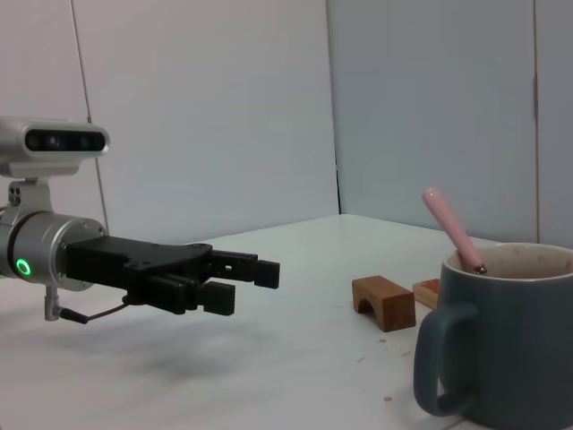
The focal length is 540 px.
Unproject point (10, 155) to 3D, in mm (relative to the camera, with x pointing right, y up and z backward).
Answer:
(-204, 44, -395)

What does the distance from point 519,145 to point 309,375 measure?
441 millimetres

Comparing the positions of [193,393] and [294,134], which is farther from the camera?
[294,134]

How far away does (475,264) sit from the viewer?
349 mm

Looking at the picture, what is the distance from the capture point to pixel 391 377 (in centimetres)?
37.5

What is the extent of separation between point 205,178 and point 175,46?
8.03 inches

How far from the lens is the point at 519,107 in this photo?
66.5 cm

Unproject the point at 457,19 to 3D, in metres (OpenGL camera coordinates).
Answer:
(0.214, 0.256, -0.711)

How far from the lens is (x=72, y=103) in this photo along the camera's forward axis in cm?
77.0

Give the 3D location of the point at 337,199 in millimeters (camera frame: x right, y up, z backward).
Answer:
(80, 30, -974)

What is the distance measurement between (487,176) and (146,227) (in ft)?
1.642

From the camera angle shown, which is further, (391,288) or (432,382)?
(391,288)

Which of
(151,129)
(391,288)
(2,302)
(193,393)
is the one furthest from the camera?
(151,129)

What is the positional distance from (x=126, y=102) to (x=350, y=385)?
58.7 cm

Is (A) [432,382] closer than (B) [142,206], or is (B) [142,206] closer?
(A) [432,382]

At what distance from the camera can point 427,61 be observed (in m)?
0.763

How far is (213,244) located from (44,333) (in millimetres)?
343

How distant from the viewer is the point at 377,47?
835mm

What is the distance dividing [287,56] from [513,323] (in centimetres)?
70.1

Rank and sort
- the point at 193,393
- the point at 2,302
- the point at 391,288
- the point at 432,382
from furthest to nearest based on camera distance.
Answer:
the point at 2,302 > the point at 391,288 > the point at 193,393 > the point at 432,382

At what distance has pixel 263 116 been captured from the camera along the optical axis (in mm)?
893

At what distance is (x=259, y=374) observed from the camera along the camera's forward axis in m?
0.396

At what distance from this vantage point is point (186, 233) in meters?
0.864
